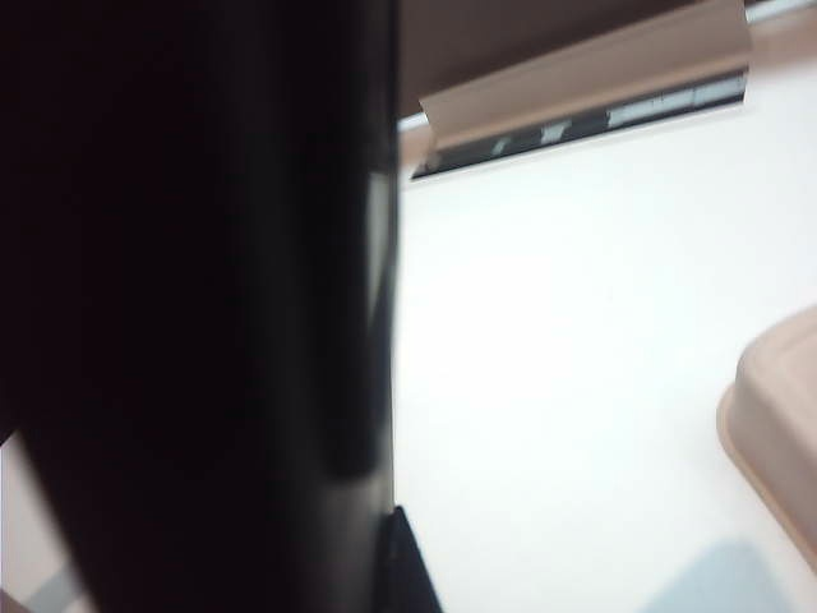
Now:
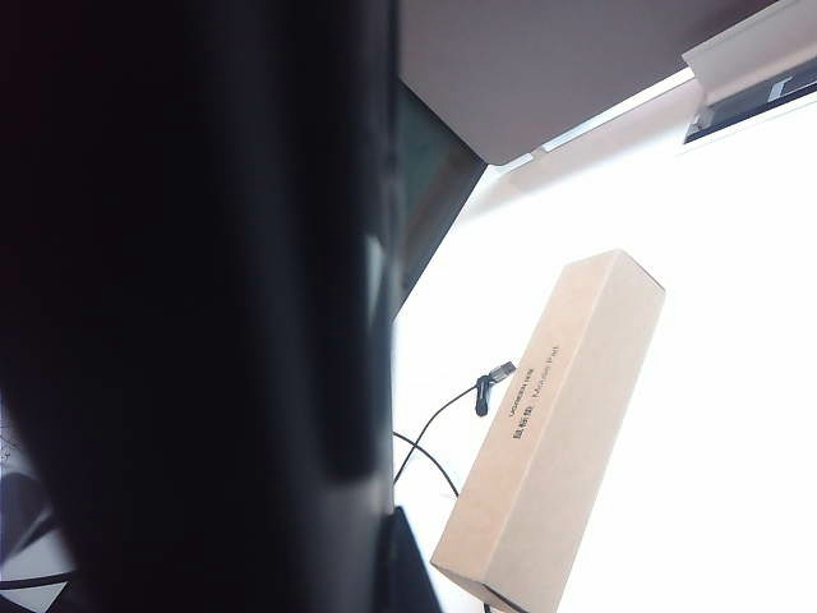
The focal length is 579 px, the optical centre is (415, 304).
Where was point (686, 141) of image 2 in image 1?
[413, 178]
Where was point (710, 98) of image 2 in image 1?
[439, 144]
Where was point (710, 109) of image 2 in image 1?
[438, 153]
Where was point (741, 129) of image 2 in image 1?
[452, 179]
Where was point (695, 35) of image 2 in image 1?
[432, 87]
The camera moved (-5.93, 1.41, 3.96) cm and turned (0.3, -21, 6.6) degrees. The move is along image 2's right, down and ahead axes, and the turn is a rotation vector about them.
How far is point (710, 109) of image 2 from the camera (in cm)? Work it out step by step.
In image 1: (438, 153)
Lens distortion: small
With the camera's turn undone = (438, 153) rotated by (-0.3, 21, -6.6) degrees = (644, 129)
Shift in x = 644 - 710 = -66 px
Pixels from centre = 644 - 415 = 229 px
Depth = (focal length * move right - pixels from centre * move ahead) / shift = (579 * (-5.93) - 229 * 3.96) / (-66) = (-3433.47 - 906.84) / (-66) = -4340.31 / (-66) = 65.8 cm
